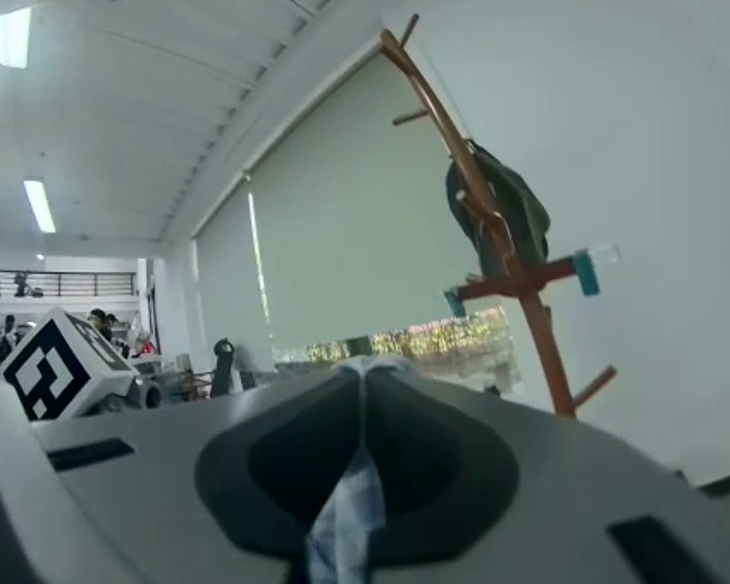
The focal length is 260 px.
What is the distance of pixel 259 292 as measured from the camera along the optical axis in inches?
80.62

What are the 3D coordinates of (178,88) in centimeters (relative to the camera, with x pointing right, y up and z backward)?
(-136.9, 138.3, -127.0)

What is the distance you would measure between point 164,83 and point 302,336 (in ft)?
6.690

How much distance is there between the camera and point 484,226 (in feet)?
1.283

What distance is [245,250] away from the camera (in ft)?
7.118

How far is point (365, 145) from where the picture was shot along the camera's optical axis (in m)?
1.292

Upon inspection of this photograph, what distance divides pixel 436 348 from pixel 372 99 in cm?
142.8

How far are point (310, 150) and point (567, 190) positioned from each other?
1513 millimetres

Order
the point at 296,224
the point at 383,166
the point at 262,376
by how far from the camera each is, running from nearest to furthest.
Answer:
the point at 383,166 < the point at 296,224 < the point at 262,376

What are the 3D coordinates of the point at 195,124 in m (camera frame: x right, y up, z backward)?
(-1.448, 1.335, -1.667)

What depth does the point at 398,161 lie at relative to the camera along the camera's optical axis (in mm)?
1184

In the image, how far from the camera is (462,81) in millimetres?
782

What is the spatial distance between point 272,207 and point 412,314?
1355 millimetres

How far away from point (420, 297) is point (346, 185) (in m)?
0.757

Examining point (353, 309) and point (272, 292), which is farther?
point (272, 292)

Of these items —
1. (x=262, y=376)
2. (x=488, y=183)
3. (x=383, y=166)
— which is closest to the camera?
(x=488, y=183)

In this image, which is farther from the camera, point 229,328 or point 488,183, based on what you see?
point 229,328

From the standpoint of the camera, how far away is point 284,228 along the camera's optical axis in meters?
1.785

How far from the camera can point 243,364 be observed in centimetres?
233.4

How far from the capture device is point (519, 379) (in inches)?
42.84

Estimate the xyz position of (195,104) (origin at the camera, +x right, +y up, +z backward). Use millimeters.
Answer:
(-1338, 1385, -1470)

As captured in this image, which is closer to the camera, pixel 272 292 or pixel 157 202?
pixel 272 292

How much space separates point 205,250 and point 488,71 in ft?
10.415
